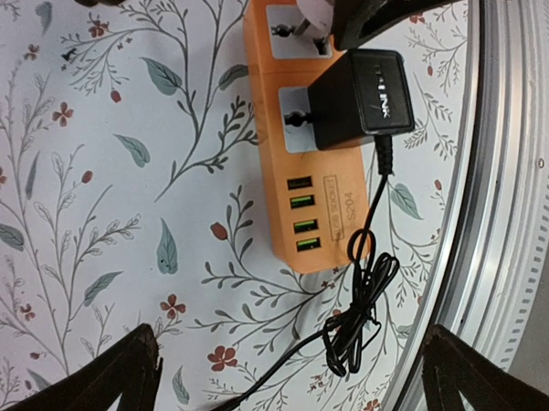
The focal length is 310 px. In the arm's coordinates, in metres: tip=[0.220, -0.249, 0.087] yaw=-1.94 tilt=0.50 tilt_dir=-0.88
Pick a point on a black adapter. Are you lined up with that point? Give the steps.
Black adapter: at (360, 100)
Where the gripper would land: (251, 277)
Error right in the image ~ 0.029 m
Error up in the image ~ 0.084 m
Image right, in the arm's axes = (cos(yaw), sin(yaw)) = (cos(-1.94), sin(-1.94)) = (-0.361, -0.933)
Image up, in the arm's axes = (-sin(yaw), cos(yaw)) = (0.933, -0.361)
Move = error right * image right + error up * image up = 0.029 * (-0.361, -0.933) + 0.084 * (0.933, -0.361) = (0.068, -0.057) m
Target = tip + move = (0.220, -0.249) + (0.068, -0.057) = (0.288, -0.306) m
Length of the move = sqrt(0.068**2 + (-0.057)**2) = 0.089 m
Lined up (within 0.02 m)? 0.089 >= 0.02, so no
